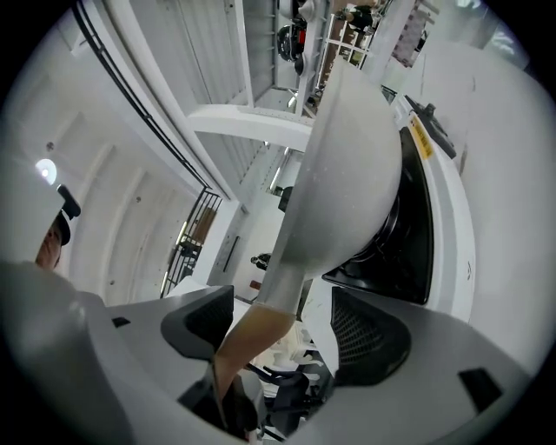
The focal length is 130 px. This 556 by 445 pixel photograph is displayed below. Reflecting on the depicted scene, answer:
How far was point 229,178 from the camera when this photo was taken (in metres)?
2.486

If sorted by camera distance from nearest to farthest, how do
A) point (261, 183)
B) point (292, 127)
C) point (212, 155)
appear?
point (292, 127)
point (212, 155)
point (261, 183)

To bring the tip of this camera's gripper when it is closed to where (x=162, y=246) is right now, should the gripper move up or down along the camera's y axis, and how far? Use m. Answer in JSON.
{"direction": "down", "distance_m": 0.889}

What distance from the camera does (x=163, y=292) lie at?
260.6cm

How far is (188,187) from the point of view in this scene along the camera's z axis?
3769 millimetres

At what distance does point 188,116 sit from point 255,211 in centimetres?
326.4

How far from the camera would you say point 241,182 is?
133.41 inches

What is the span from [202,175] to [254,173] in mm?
2120

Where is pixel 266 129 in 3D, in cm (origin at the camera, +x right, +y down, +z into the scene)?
(-11.3, -82.5, 100.9)

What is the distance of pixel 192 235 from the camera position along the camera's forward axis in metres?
3.067

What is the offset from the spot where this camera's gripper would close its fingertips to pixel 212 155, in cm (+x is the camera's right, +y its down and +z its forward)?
(-99.1, -107.2, 161.5)

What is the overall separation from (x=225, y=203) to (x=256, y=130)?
7.937 ft

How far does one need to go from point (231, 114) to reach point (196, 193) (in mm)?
4114

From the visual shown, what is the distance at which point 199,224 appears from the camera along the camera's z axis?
3.152 metres

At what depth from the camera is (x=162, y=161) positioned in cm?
256.4

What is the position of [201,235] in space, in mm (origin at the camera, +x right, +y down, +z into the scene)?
(-2004, 330, 3090)

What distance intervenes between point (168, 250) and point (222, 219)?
3923 mm

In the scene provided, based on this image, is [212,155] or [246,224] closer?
[212,155]

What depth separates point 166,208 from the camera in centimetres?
405.7

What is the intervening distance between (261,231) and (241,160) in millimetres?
2106

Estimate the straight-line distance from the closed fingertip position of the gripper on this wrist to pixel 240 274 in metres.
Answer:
3.980

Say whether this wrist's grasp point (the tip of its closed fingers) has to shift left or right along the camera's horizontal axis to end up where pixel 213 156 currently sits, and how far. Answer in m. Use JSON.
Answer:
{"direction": "left", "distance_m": 0.994}

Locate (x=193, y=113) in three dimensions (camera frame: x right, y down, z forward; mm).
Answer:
(-923, -1181, 1020)

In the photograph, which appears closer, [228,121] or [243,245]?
[228,121]

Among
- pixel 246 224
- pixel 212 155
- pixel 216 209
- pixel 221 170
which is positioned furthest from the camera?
pixel 246 224

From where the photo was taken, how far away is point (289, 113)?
89.6 centimetres

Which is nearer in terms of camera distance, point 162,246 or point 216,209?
point 216,209
